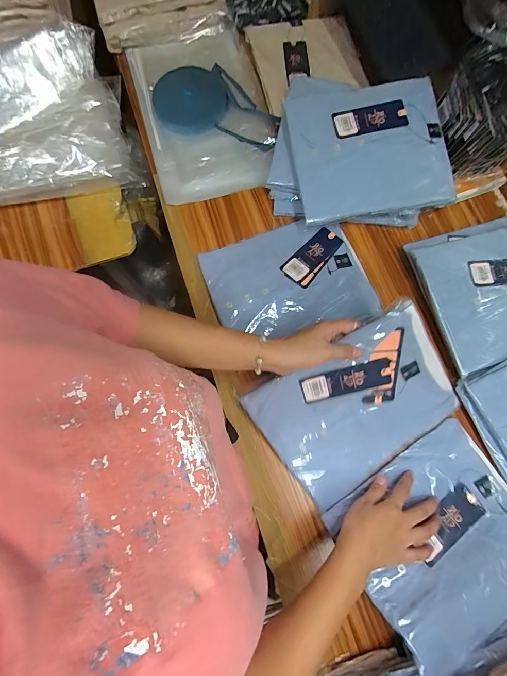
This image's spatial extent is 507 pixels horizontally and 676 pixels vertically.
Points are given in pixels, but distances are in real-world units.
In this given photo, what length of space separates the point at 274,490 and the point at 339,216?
0.440 meters

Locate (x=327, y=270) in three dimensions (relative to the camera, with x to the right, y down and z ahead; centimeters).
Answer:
(12.4, -11.3, 54.9)

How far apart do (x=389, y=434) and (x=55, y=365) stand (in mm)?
453

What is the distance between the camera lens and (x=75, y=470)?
0.559 ft

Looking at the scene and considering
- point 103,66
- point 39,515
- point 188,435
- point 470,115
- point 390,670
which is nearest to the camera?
point 39,515

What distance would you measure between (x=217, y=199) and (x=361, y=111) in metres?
0.276

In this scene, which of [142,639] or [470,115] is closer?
[142,639]

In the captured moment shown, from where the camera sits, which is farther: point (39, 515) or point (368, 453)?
point (368, 453)

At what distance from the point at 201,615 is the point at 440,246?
570 mm

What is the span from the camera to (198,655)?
179 mm

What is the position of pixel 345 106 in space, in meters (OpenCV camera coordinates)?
(0.148, -0.374, 0.528)

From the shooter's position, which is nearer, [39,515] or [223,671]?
[39,515]

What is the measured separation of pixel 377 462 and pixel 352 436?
59mm

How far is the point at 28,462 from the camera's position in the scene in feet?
0.512

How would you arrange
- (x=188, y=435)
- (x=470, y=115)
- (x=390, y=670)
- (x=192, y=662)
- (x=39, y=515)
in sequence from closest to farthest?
(x=39, y=515) < (x=192, y=662) < (x=188, y=435) < (x=390, y=670) < (x=470, y=115)

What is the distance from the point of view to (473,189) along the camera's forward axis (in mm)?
608

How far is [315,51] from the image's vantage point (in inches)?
26.38

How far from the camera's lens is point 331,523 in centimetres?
45.5

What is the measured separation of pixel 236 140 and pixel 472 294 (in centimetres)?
48.5

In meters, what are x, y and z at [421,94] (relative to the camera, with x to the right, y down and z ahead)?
(0.278, -0.403, 0.541)

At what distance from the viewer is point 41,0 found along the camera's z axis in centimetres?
55.2

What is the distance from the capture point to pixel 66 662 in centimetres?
14.0

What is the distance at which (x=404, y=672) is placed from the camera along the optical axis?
378 mm
